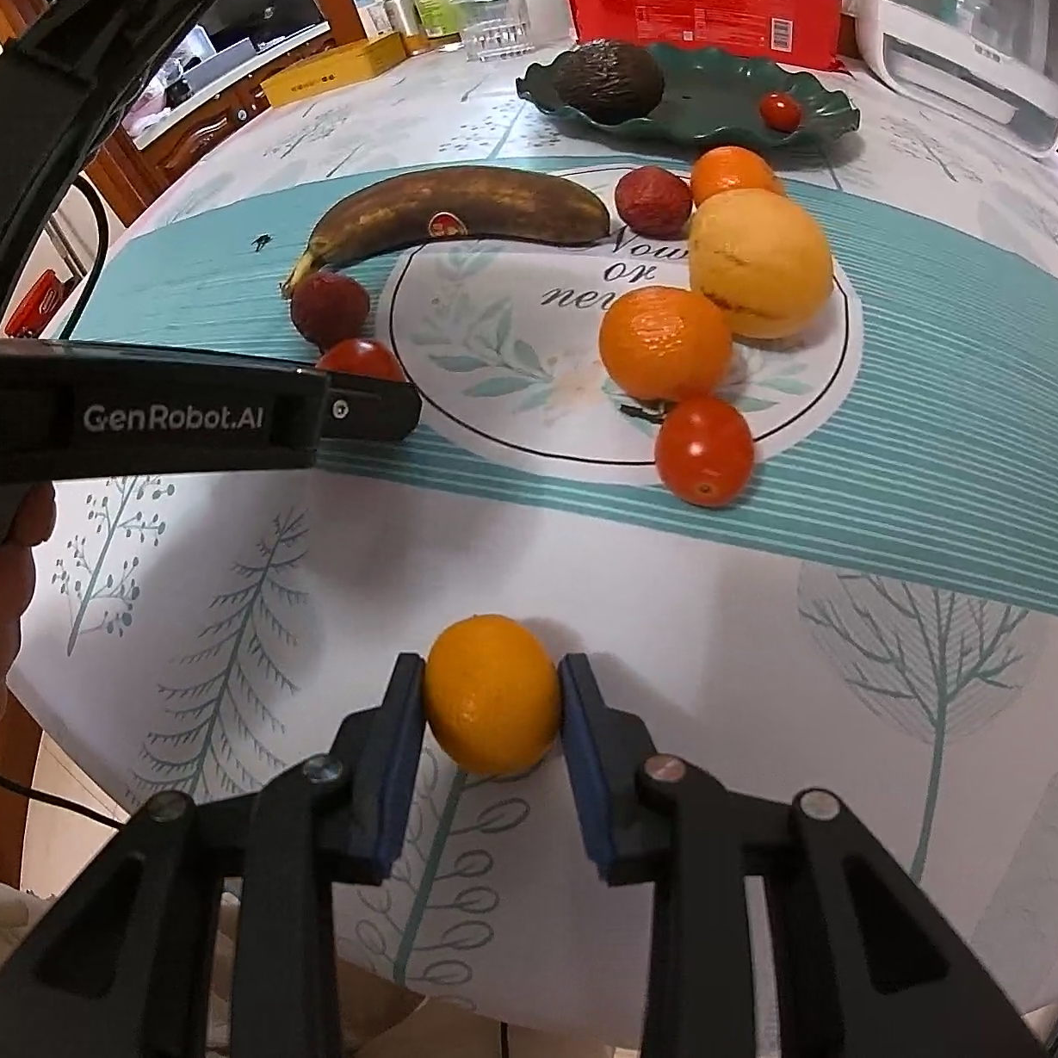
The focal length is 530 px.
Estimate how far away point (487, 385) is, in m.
0.18
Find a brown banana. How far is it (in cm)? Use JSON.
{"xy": [457, 201], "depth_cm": 19.8}
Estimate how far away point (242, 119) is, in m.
1.14
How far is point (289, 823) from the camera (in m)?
0.06
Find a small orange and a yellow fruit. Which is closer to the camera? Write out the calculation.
Small orange: pixel (730, 166), depth ≈ 15.8 cm
Yellow fruit: pixel (491, 694), depth ≈ 10.1 cm
Depths: 10.1 < 15.8
Answer: yellow fruit
